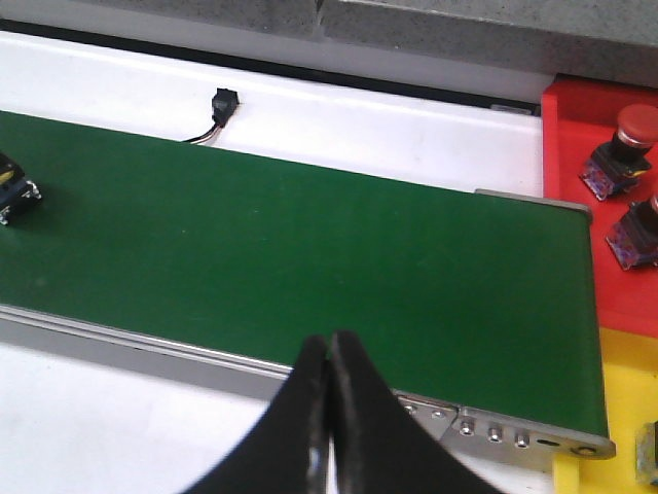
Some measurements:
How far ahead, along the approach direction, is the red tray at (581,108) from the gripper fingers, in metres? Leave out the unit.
0.381
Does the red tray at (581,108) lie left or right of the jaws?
right
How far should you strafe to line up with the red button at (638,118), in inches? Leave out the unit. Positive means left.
-9.2
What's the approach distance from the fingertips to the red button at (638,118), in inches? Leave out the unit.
11.3
